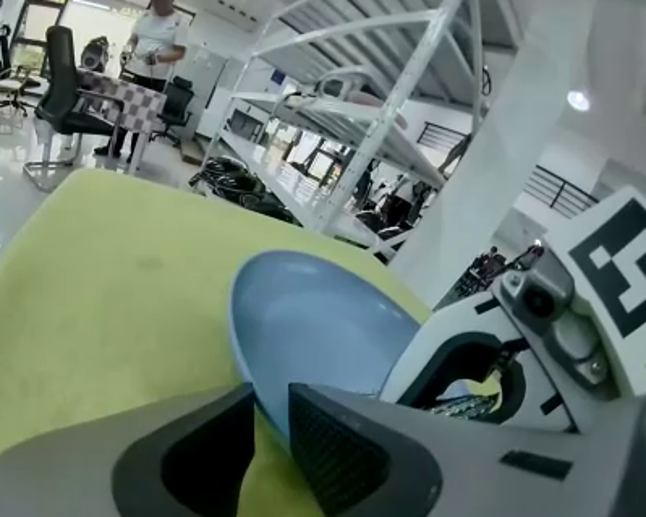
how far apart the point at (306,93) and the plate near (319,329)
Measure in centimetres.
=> 123.5 cm
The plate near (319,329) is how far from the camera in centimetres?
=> 22.5 cm
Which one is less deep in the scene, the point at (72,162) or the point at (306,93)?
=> the point at (306,93)
